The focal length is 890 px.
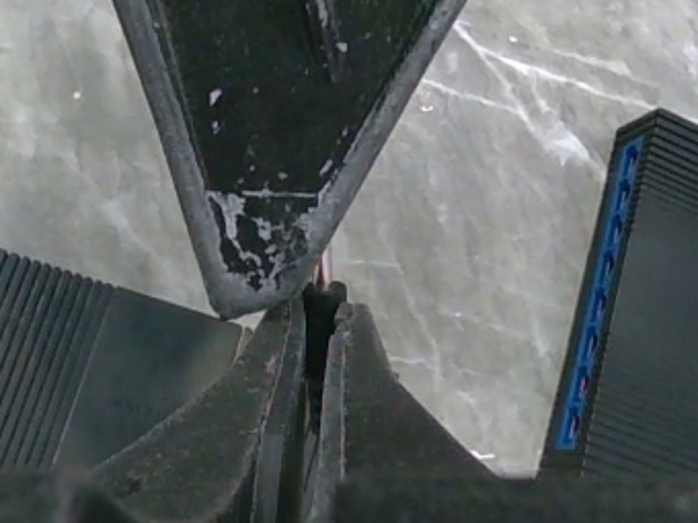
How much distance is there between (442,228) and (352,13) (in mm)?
206

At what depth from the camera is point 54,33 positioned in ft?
0.967

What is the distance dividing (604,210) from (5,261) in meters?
0.212

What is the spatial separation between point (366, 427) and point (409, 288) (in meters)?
0.221

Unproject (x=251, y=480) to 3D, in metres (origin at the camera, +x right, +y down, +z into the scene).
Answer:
(-0.008, 0.019, 0.078)

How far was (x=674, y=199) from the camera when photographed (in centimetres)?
31.9

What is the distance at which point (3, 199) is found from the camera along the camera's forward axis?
0.917 feet

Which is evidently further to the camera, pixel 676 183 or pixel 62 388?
pixel 676 183

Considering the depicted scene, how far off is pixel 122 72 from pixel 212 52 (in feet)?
0.636

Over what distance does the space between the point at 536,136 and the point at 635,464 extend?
12.5 centimetres

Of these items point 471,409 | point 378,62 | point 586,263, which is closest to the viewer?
point 378,62

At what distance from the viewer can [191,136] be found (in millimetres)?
120

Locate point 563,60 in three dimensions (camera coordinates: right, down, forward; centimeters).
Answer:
(8.5, -8.0, 34.9)

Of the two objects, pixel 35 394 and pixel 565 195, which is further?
pixel 565 195

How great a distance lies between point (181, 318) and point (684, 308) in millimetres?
173

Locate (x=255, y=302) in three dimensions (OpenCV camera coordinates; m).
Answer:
(-0.013, 0.006, 0.127)

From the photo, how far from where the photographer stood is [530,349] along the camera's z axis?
1.051 ft

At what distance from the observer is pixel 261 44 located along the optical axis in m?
0.117

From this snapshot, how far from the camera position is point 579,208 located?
1.108 ft

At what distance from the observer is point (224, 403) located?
0.100 meters

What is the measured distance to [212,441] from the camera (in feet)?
0.291

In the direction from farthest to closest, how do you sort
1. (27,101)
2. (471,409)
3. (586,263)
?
1. (586,263)
2. (471,409)
3. (27,101)
